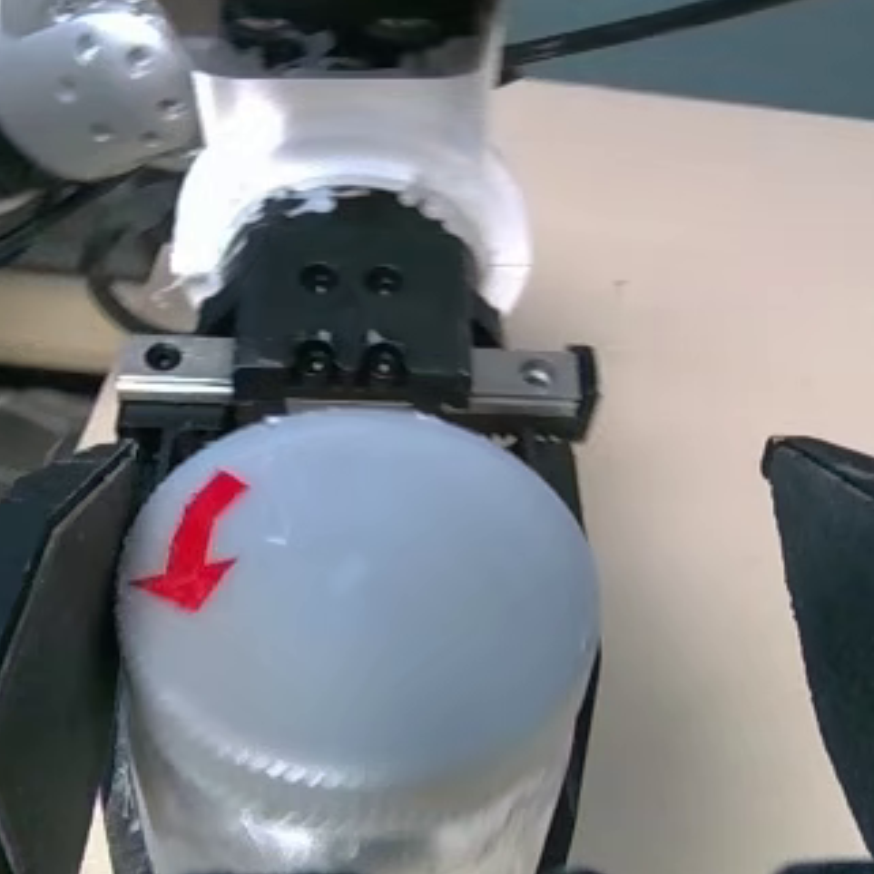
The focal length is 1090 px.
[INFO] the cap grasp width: 0.049 metres.
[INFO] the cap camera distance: 0.111 metres.
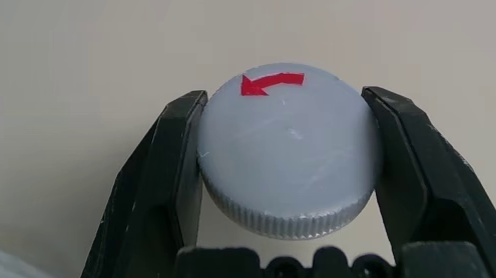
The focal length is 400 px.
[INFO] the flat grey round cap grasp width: 0.047 metres.
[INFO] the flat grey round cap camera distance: 0.103 metres.
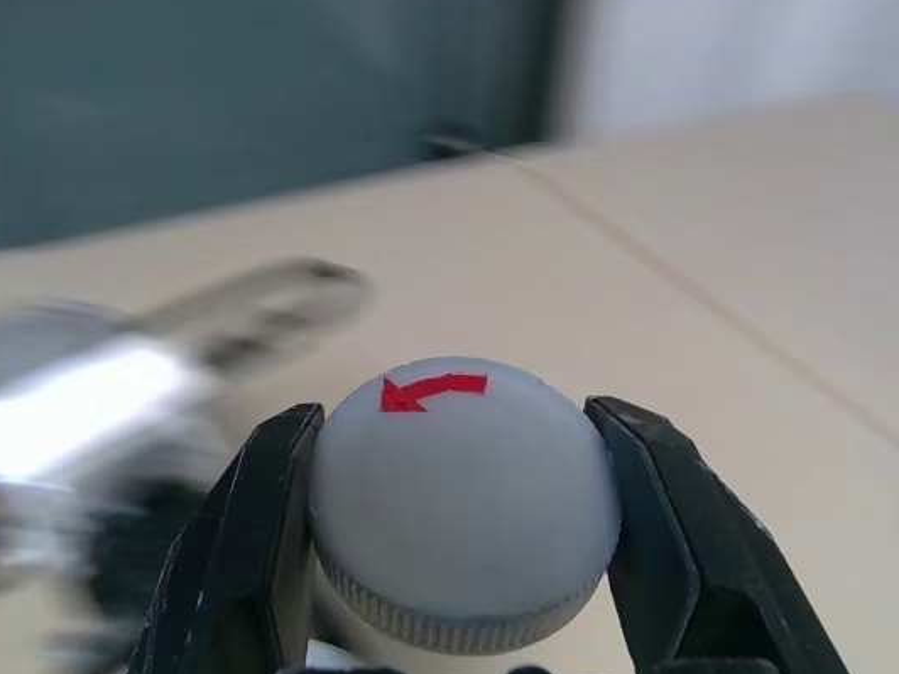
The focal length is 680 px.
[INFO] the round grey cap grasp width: 0.048 metres.
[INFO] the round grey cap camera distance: 0.106 metres.
